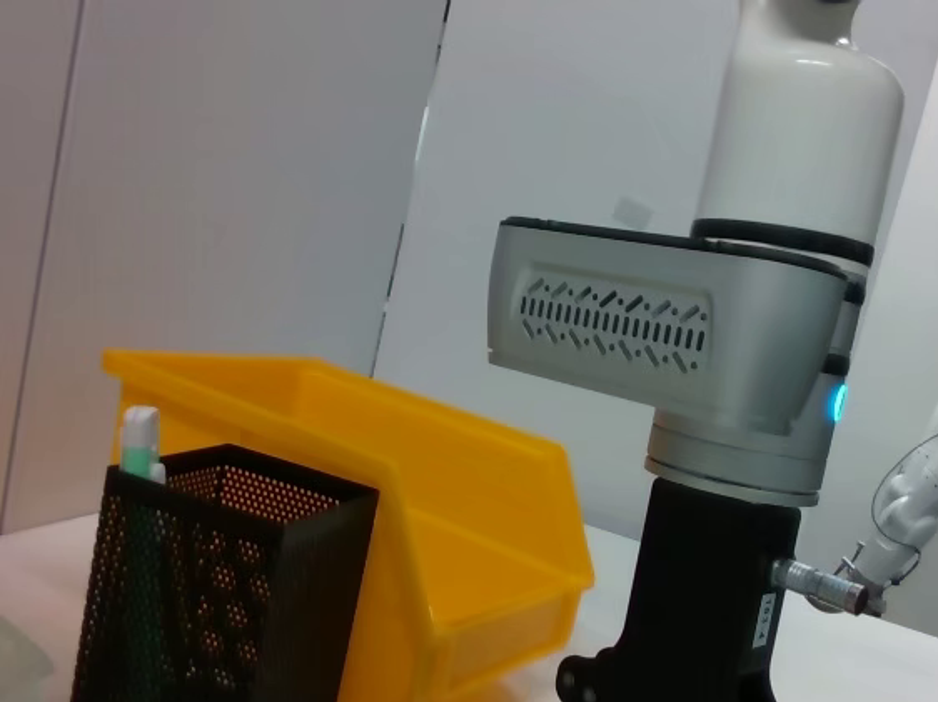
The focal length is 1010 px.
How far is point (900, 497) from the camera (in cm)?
186.5
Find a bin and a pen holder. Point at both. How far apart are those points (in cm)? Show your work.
Bin: at (479, 571), depth ≈ 52.3 cm
Pen holder: at (227, 567), depth ≈ 33.7 cm
Difference in the image plane ≈ 8.2 cm
Depth difference = 52.3 - 33.7 = 18.6 cm
Straight-line distance = sqrt(difference in the image plane^2 + depth difference^2) = sqrt(8.2^2 + 18.6^2) = 20.3 cm
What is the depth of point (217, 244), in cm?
65.6
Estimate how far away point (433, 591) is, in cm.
53.6
